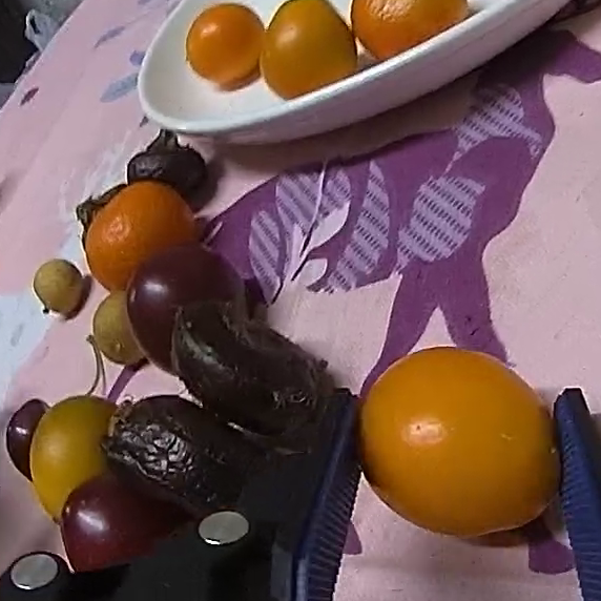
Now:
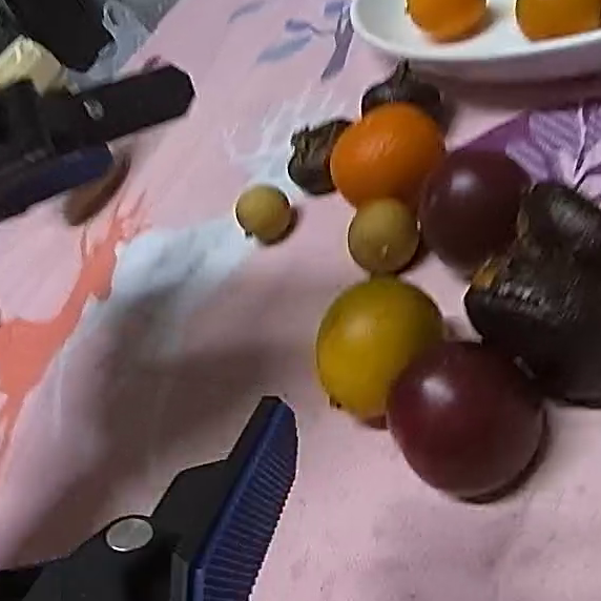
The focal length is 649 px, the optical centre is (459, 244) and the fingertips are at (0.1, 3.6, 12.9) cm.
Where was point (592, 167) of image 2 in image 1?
[315, 248]
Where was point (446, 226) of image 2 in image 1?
[145, 334]
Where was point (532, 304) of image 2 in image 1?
[139, 460]
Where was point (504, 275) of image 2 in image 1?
[122, 426]
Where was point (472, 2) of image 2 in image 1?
[250, 42]
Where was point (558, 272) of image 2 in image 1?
[179, 415]
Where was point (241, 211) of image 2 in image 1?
[38, 286]
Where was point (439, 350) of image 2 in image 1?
[99, 482]
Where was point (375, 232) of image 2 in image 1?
[110, 327]
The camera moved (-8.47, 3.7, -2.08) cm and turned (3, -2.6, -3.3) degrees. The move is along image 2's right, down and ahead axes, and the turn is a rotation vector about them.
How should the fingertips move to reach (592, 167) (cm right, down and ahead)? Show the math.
Match in image 1: (315, 248)
Lens distortion: small
With the camera's turn undone = (315, 248) rotated by (-3, 2.6, 3.3) degrees = (344, 274)
Shift in x = 344 − 592 = -248 px
Pixels from centre = 344 − 459 = -115 px
Depth = (focal length × move right − pixels from centre × move ahead) / shift = (649 × (-8.47) − (-115) × (-2.08)) / (-248) = (-5497.03 − 239.2) / (-248) = -5736.23 / (-248) = 23.1 cm
Right of the camera = (x − centre x) × depth / focal length = (592 − 459) × 23.1 / 649 = 4.7 cm
Down from the camera = (y − centre y) × depth / focal length = (167 − 244) × 23.1 / 649 = -2.7 cm
Offset = (right, down, depth) − fingertips = (4.7, -2.7, 23.1) − (0.1, 3.6, 12.9) = (4.6, -6.3, 10.2) cm
Between the fingers? no
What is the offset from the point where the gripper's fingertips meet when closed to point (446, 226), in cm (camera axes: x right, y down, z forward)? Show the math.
Match in image 1: (145, 334)
Lens distortion: too large to triangulate
Estimated depth ≈ 20.1 cm
Right of the camera = (x − centre x) × depth / focal length = (446 − 459) × 20.1 / 649 = -0.4 cm
Down from the camera = (y − centre y) × depth / focal length = (226 − 244) × 20.1 / 649 = -0.6 cm
Offset = (right, down, depth) − fingertips = (-0.4, -0.6, 20.1) − (0.1, 3.6, 12.9) = (-0.5, -4.2, 7.2) cm
Between the fingers? no
